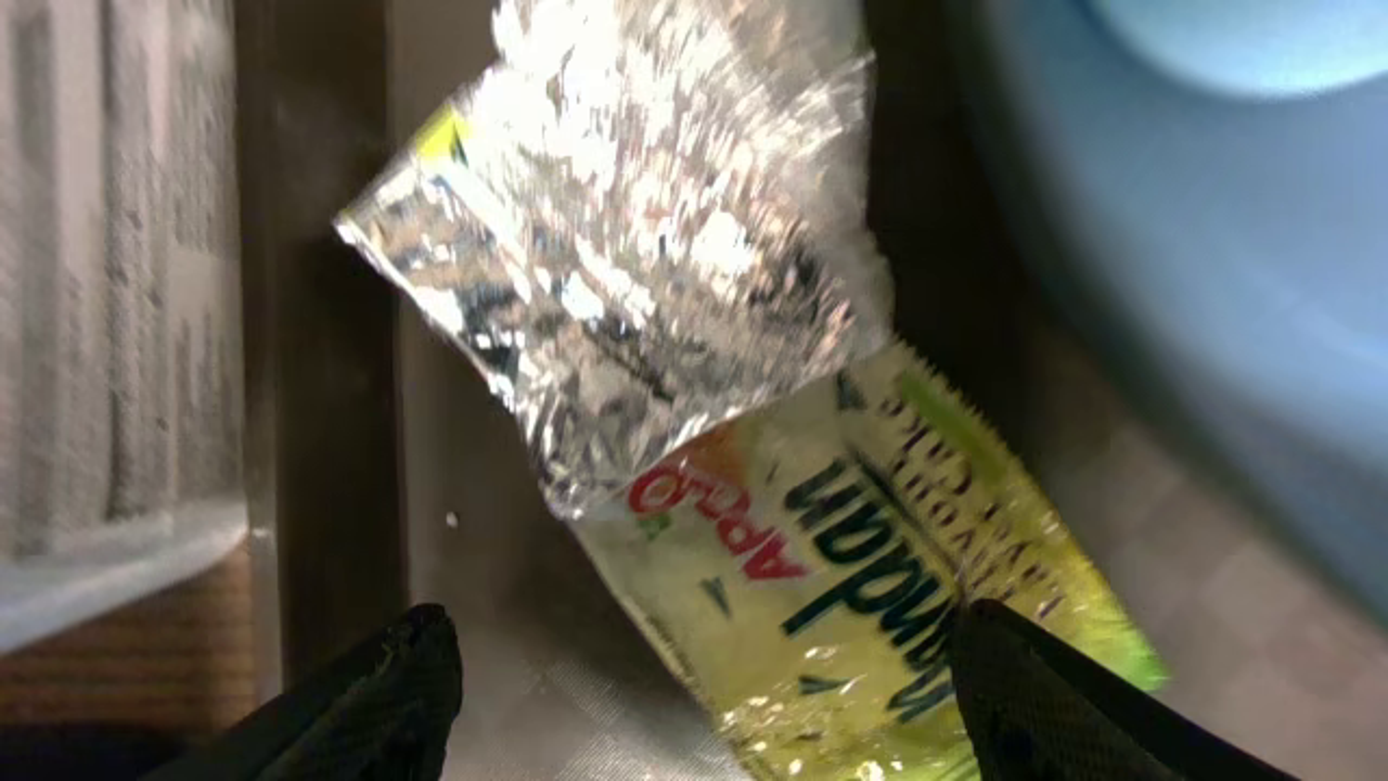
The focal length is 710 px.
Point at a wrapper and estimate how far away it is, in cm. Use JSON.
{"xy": [610, 224], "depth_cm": 9.9}
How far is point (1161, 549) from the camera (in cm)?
10.5
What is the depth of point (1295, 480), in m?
0.101
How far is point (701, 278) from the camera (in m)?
0.097
